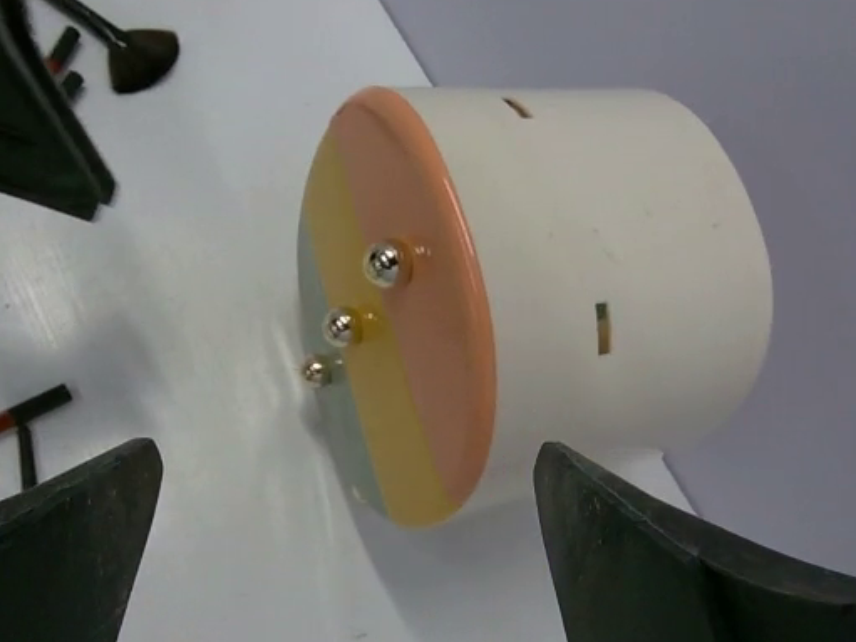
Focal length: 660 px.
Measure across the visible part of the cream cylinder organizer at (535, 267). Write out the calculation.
Physical span ~ 27.6 cm
Edge pixels: (302, 306), (771, 306)
Span in the image = 771 - 302 = 469 px
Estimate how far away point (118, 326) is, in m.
0.467
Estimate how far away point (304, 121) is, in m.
0.569
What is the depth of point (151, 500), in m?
0.143
